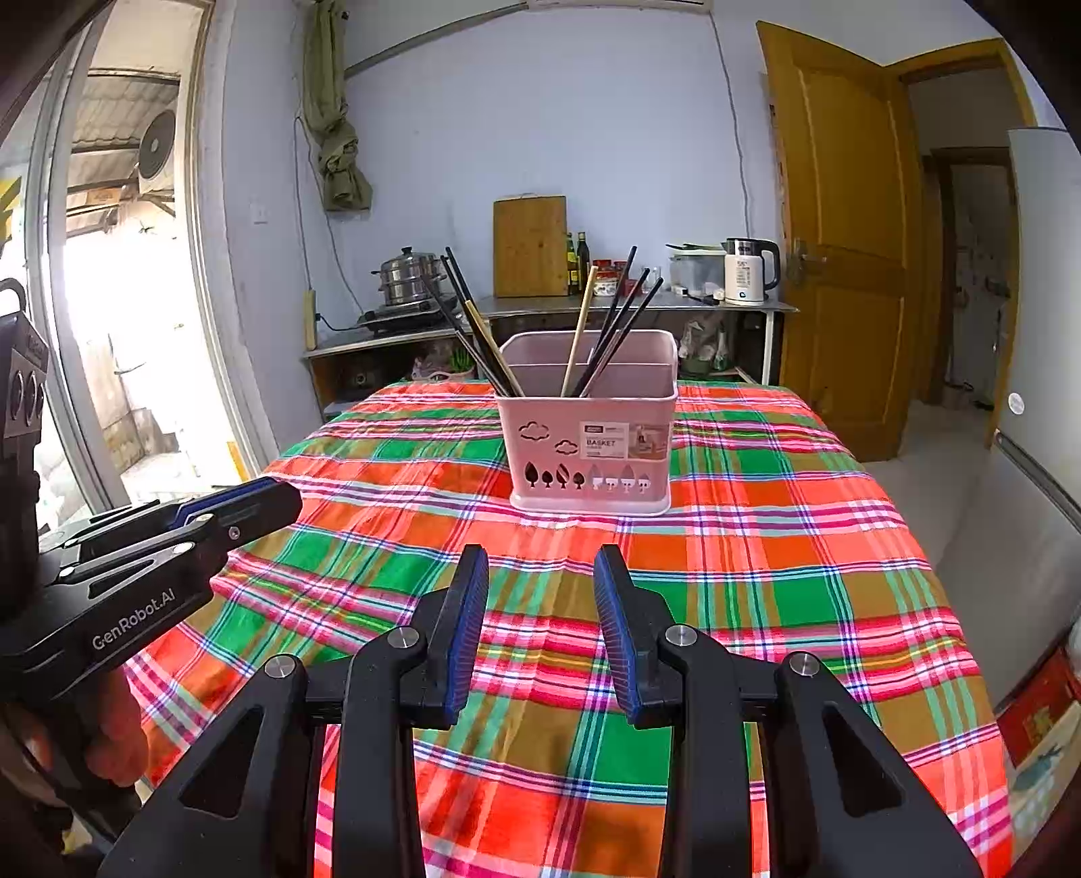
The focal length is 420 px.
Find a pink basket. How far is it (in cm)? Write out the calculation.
Location: (598, 452)
Edge pixels: (501, 422), (671, 422)
Span in the image = 671 − 501 = 170 px
Physical span ≈ 13.8 cm
Depth = focal length × physical span / span in the image = 420 × 13.8 / 170 = 34.1 cm
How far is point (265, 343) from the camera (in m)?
1.207
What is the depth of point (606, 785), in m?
0.157
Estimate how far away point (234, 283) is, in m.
1.020
